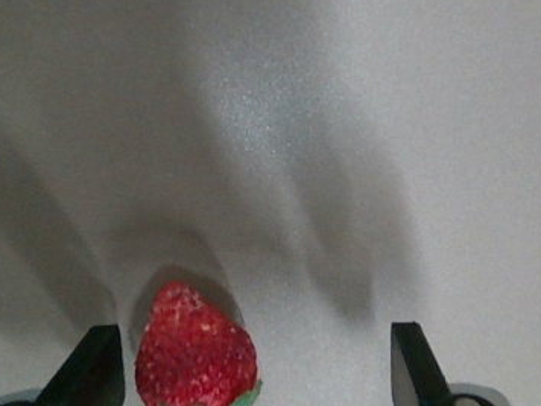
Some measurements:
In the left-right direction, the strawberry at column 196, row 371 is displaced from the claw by 1.3 centimetres left.
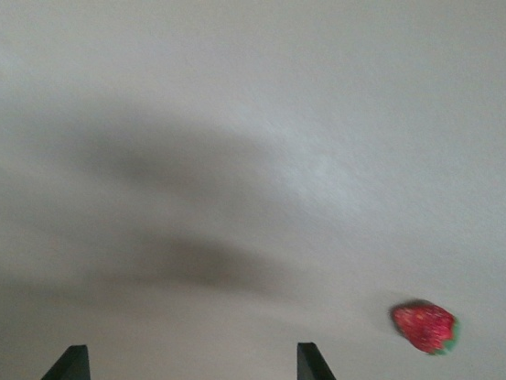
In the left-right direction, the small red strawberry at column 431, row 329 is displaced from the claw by 15.0 centimetres right.
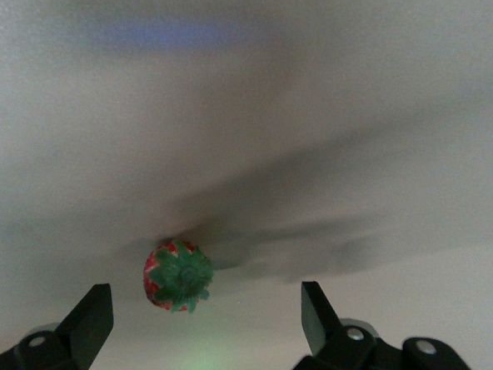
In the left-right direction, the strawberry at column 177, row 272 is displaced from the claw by 1.3 centimetres left.
